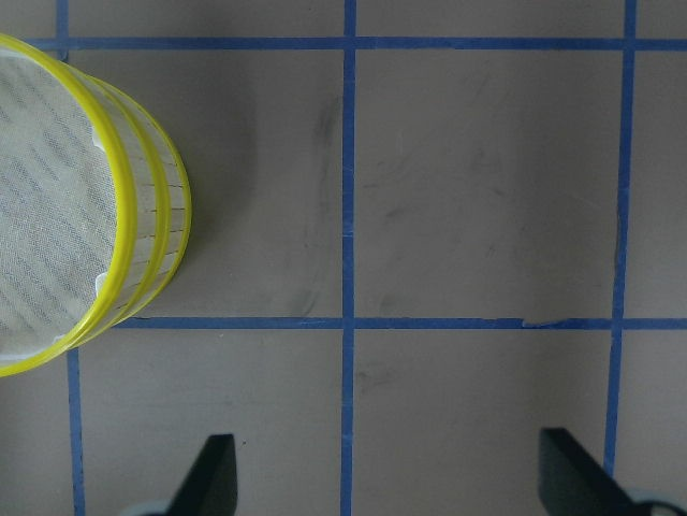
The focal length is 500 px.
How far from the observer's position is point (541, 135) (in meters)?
0.421

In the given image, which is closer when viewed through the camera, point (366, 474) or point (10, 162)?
point (10, 162)

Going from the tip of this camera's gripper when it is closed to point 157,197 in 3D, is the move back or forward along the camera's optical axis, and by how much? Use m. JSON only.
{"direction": "forward", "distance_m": 0.193}

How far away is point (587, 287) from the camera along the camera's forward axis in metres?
0.432

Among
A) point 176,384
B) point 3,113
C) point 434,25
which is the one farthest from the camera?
point 176,384

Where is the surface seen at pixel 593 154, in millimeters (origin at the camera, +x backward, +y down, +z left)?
(-422, -85, -207)

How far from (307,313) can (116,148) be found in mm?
205

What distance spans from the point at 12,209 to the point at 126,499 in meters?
0.277

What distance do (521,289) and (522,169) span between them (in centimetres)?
10.4

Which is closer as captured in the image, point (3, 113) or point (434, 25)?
point (3, 113)

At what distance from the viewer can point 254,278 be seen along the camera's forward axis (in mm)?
431

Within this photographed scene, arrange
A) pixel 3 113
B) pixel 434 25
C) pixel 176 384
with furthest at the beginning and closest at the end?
pixel 176 384 > pixel 434 25 > pixel 3 113

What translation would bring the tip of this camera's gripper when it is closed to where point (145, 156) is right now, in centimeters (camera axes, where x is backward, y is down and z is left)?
(-18.3, -12.8, 15.2)

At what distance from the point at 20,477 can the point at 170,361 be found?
17.8 centimetres

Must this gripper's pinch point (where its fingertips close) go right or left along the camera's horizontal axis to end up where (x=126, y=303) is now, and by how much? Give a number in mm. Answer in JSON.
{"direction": "left", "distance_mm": 168}

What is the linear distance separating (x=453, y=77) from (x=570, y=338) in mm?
247

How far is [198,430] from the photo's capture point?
17.45 inches

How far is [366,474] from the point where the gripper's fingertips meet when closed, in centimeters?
31.9

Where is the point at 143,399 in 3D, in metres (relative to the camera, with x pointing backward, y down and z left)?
(-0.441, 0.129, 0.184)

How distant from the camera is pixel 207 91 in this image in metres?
0.417

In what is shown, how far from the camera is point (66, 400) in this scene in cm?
44.1

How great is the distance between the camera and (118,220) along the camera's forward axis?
30.4 cm

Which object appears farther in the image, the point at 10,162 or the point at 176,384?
the point at 176,384

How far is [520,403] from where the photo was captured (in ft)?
1.448

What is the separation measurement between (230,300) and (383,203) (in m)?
0.158

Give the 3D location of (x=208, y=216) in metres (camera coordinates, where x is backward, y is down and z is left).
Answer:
(-0.426, -0.033, 0.121)

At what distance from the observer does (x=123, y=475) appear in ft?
1.467
